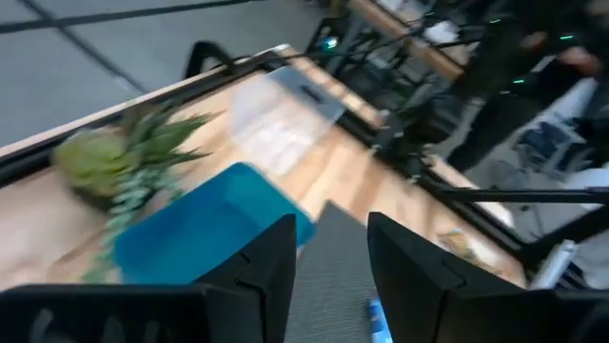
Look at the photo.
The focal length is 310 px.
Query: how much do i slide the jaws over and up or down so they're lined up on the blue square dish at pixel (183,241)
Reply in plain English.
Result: Adjust 15.3 centimeters left and 13.7 centimeters down.
